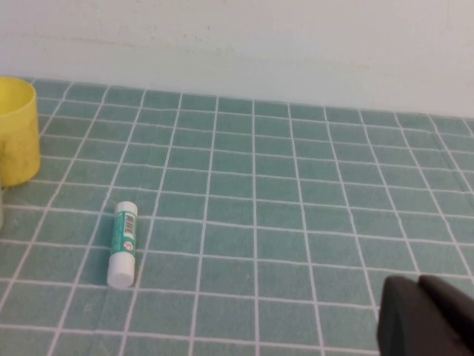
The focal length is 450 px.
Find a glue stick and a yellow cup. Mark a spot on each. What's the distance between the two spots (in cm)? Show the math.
Glue stick: at (123, 242), depth ~ 37.2 cm
Yellow cup: at (16, 130), depth ~ 39.9 cm
Gap in the image plane ~ 13.9 cm
Depth gap = 39.9 - 37.2 = 2.7 cm
Distance = sqrt(gap in the image plane**2 + depth gap**2) = sqrt(13.9**2 + 2.7**2) = 14.2 cm
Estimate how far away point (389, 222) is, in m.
0.46
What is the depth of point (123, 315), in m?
0.34
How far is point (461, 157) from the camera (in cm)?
56.0
